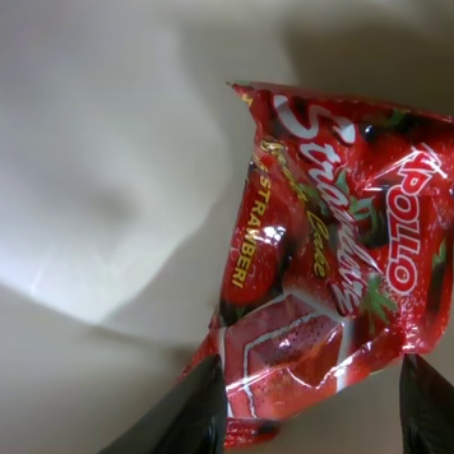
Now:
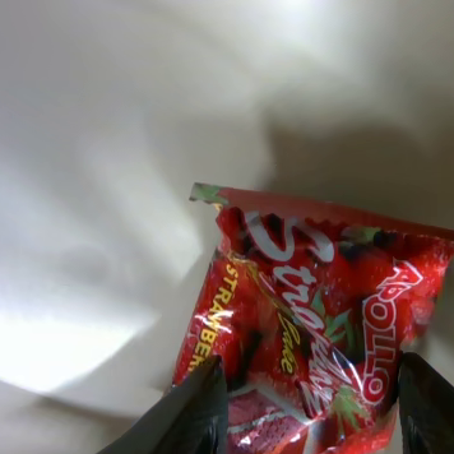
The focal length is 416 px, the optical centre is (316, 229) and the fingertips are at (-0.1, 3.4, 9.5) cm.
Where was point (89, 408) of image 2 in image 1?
[139, 336]
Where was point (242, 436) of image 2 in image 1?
[282, 339]
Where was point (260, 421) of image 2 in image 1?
[297, 323]
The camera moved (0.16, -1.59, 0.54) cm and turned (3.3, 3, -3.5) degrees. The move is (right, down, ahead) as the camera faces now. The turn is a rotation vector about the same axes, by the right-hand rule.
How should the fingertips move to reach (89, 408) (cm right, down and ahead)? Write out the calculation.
In image 1: (139, 336)
Lens distortion: small
With the camera's turn undone = (139, 336) rotated by (-3.3, -3, 3.5) degrees = (102, 353)
Parallax in y = 353 - 408 = -55 px
Pixels from centre = 353 - 229 = 124 px
Depth = (focal length × move down - pixels from centre × move ahead) / parallax = (416 × (-1.59) - 124 × 0.54) / (-55) = (-661.44 - 66.96) / (-55) = -728.4 / (-55) = 13.2 cm
Right of the camera ≈ -7.3 cm
Down from the camera ≈ 5.8 cm
From the fingertips = (right, down, depth) - fingertips = (-7.3, 5.8, 13.2) - (-0.1, 3.4, 9.5) = (-7.2, 2.4, 3.7) cm
Between the fingers? no
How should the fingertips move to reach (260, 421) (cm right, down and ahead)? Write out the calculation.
In image 1: (297, 323)
Lens distortion: small
With the camera's turn undone = (297, 323) rotated by (-3.3, -3, 3.5) degrees = (268, 347)
Parallax in y = 347 - 421 = -74 px
Pixels from centre = 347 - 229 = 118 px
Depth = (focal length × move down - pixels from centre × move ahead) / parallax = (416 × (-1.59) - 118 × 0.54) / (-74) = (-661.44 - 63.72) / (-74) = -725.16 / (-74) = 9.8 cm
Right of the camera = (x - centre x) × depth / focal length = (260 - 316) × 9.8 / 416 = -1.3 cm
Down from the camera = (y - centre y) × depth / focal length = (421 - 229) × 9.8 / 416 = 4.5 cm
From the fingertips = (right, down, depth) - fingertips = (-1.3, 4.5, 9.8) - (-0.1, 3.4, 9.5) = (-1.2, 1.1, 0.3) cm
Between the fingers? maybe
